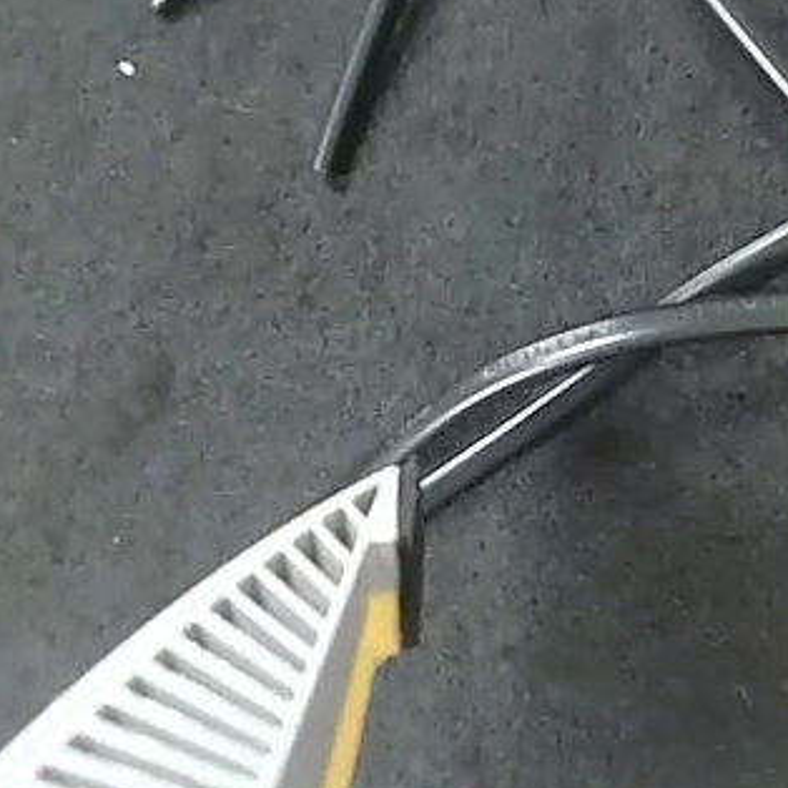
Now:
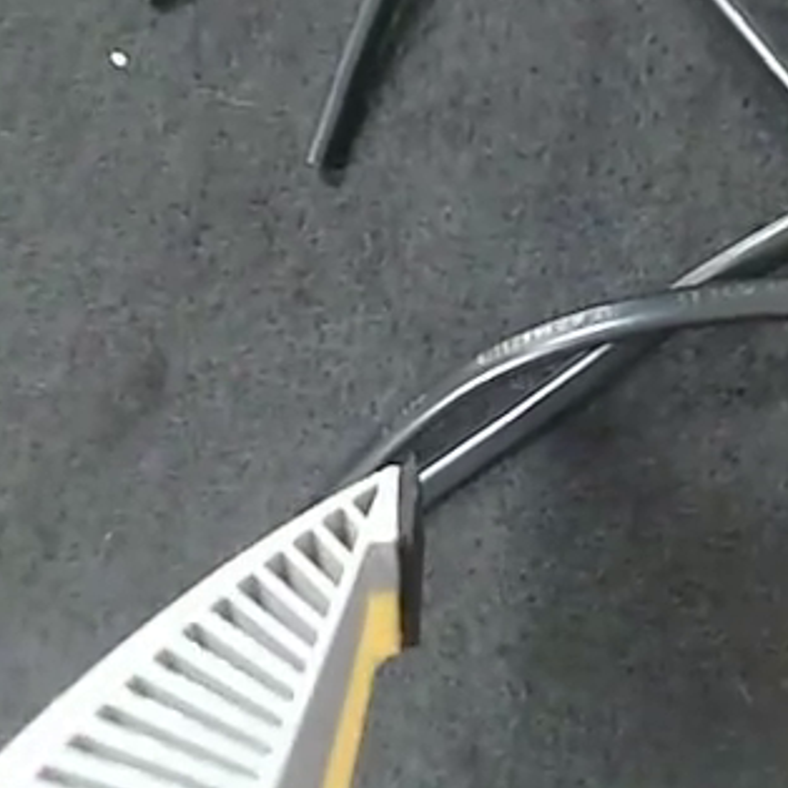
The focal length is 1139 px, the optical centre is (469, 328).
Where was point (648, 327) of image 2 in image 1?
[652, 341]
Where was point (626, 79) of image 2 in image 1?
[627, 87]
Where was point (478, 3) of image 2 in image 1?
[481, 12]
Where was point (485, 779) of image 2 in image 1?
[488, 780]
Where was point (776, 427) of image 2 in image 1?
[777, 432]
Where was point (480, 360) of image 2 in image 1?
[486, 372]
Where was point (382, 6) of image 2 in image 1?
[387, 15]
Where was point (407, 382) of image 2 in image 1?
[411, 388]
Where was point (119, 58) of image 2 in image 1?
[127, 67]
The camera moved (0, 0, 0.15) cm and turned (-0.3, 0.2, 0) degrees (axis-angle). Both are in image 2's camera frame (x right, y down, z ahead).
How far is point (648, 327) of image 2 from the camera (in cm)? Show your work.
Same point in image 1: (652, 341)
Lens distortion: small
Without the rotation = (652, 341) rotated by (0.3, -0.2, 0) degrees = (648, 335)
Disparity in y = 335 - 327 = 8 px, too small to triangulate
Depth by eye ≈ 13.6 cm
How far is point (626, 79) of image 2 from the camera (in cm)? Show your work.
Same point in image 1: (627, 87)
Lens distortion: small
Without the rotation = (627, 87) rotated by (0.3, -0.2, 0) degrees = (623, 81)
Disparity in x = 623 - 626 = -3 px, too small to triangulate
Depth by eye ≈ 14.5 cm
